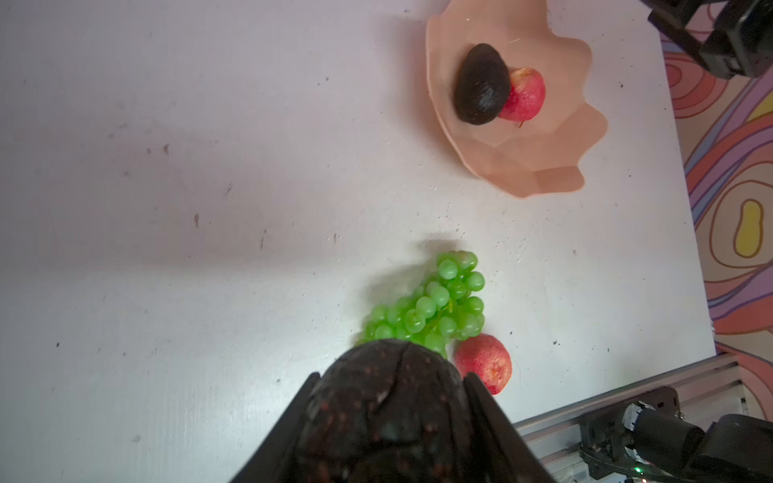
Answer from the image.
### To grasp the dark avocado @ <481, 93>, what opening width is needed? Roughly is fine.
6cm

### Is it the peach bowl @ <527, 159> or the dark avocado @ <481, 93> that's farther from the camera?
the peach bowl

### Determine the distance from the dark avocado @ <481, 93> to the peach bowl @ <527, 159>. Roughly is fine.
11cm

